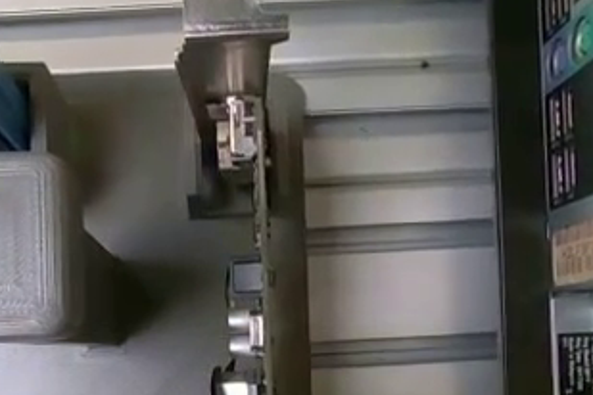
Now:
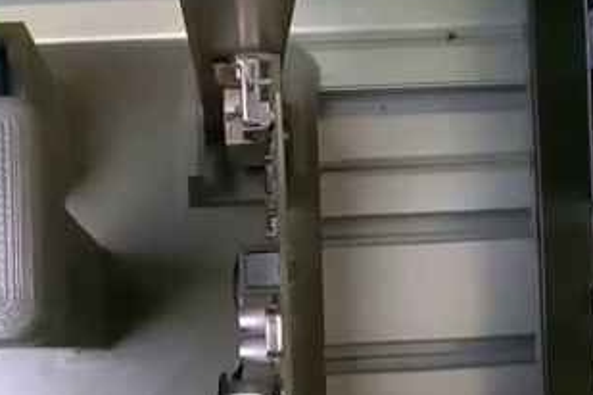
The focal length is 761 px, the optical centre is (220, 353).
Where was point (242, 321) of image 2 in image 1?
[231, 320]
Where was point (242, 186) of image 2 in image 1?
[236, 201]
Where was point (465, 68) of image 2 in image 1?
[437, 93]
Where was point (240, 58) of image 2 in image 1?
[229, 99]
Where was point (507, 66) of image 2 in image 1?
[475, 91]
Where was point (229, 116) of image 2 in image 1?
[221, 144]
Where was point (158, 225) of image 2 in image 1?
[162, 235]
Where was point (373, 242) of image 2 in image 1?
[355, 250]
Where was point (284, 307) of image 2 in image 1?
[265, 309]
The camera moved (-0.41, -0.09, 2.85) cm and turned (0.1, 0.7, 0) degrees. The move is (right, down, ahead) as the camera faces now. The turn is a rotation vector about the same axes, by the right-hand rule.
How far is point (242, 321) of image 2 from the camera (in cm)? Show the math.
Same point in image 1: (231, 320)
Lens distortion: small
Corrected for the turn = (231, 320) rotated by (-0.1, -0.7, 0) degrees = (222, 321)
Disparity in x = 222 - 242 = -20 px
Pixels from centre = 222 - 220 = 2 px
Depth = (focal length · move right - pixels from centre · move ahead) / disparity = (761 · (-0.41) - 2 · 2.85) / (-20) = (-312.01 - 5.7) / (-20) = -317.71 / (-20) = 15.9 cm
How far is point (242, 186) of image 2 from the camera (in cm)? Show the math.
Same point in image 1: (236, 201)
Lens distortion: small
Corrected for the turn = (236, 201) rotated by (-0.1, -0.7, 0) degrees = (227, 202)
Disparity in y = 202 - 186 = 16 px
Pixels from centre = 202 - 353 = -151 px
Depth = (focal length · move down - pixels from centre · move ahead) / disparity = (761 · (-0.09) - (-151) · 2.85) / 16 = (-68.49 - (-430.35)) / 16 = 361.86 / 16 = 22.6 cm
